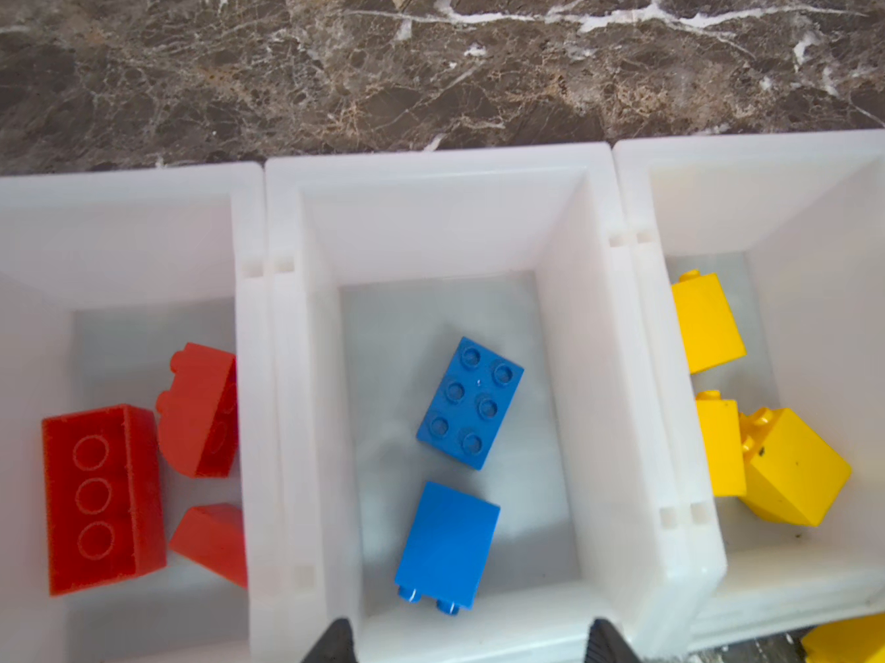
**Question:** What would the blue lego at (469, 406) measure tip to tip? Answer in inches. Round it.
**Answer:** 2 in

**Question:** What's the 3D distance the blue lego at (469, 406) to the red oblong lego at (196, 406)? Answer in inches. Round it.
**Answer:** 4 in

